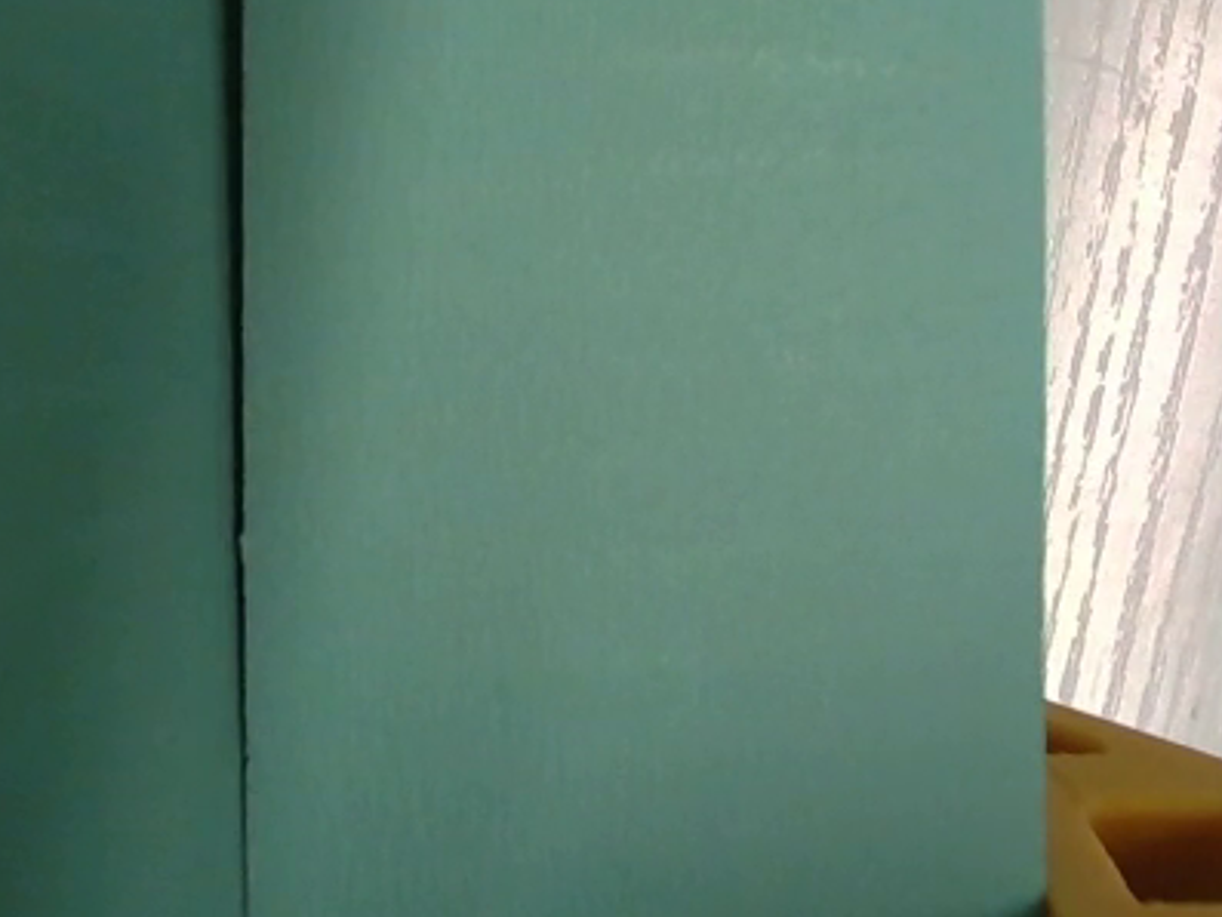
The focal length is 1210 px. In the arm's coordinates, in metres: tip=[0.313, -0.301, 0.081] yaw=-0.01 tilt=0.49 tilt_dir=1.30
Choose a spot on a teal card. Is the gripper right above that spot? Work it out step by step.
Teal card: pixel (644, 130)
Going straight down, the gripper lands at: (654, 749)
Offset right in the image ≈ -0.005 m
Offset up in the image ≈ 0.043 m
Image right, in the arm's axes = (cos(yaw), sin(yaw)) = (cos(-0.01), sin(-0.01)) = (1.000, -0.010)
Image up, in the arm's axes = (-sin(yaw), cos(yaw)) = (0.010, 1.000)
Move = offset right × image right + offset up × image up = -0.005 × (1.000, -0.010) + 0.043 × (0.010, 1.000) = (-0.005, 0.043) m
New position = tip + move = (0.313, -0.301) + (-0.005, 0.043) = (0.308, -0.258) m
Distance to move = √((-0.005)² + 0.043²) = 0.043 m
Lined up (within 0.02 m)? 0.043 ≥ 0.02, so no
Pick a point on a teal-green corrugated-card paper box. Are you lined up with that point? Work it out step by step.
Teal-green corrugated-card paper box: pixel (383, 546)
Going straight down, the gripper lands at: (654, 749)
Offset right in the image ≈ -0.018 m
Offset up in the image ≈ 0.023 m
Image right, in the arm's axes = (cos(yaw), sin(yaw)) = (cos(-0.01), sin(-0.01)) = (1.000, -0.010)
Image up, in the arm's axes = (-sin(yaw), cos(yaw)) = (0.010, 1.000)
Move = offset right × image right + offset up × image up = -0.018 × (1.000, -0.010) + 0.023 × (0.010, 1.000) = (-0.018, 0.023) m
New position = tip + move = (0.313, -0.301) + (-0.018, 0.023) = (0.295, -0.278) m
Distance to move = √((-0.018)² + 0.023²) = 0.029 m
Lined up (within 0.02 m)? 0.029 ≥ 0.02, so no
